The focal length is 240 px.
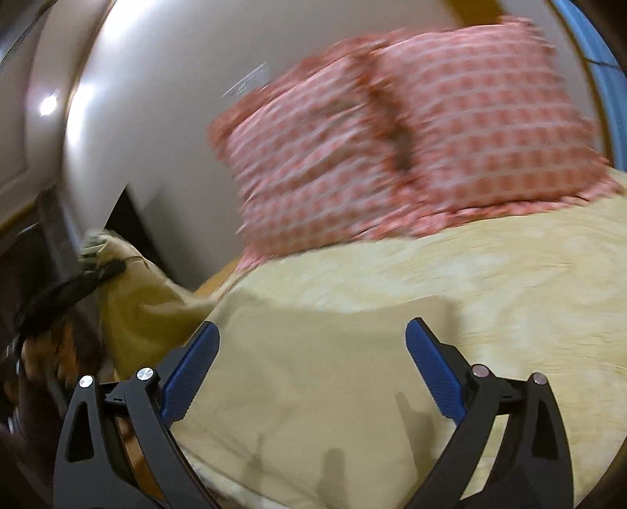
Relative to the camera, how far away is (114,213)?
88.1 cm

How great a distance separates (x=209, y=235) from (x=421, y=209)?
0.791m

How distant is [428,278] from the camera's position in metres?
0.269

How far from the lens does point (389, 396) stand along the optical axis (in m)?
0.157

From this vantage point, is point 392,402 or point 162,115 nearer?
point 392,402

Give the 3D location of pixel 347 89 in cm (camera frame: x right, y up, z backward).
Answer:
(7.2, 34.7, -41.5)

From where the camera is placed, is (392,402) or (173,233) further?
(173,233)

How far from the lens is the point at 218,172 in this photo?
74.1 centimetres

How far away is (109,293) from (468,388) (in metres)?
0.370

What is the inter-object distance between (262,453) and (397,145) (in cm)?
57.4

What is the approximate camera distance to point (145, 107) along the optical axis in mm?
717

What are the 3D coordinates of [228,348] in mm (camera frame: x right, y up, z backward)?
(-118, -131, -306)

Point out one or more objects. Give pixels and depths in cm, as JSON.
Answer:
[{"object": "pale wall", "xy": [157, 98], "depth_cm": 67.2}, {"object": "yellow bedspread", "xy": [431, 313], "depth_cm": 20.5}]

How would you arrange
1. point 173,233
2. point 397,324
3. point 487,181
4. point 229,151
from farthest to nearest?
point 173,233
point 229,151
point 487,181
point 397,324

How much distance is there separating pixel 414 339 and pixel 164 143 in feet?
3.450

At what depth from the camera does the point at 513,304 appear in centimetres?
16.3

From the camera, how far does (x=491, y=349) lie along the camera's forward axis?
142 millimetres

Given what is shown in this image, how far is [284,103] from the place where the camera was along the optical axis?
0.486 meters
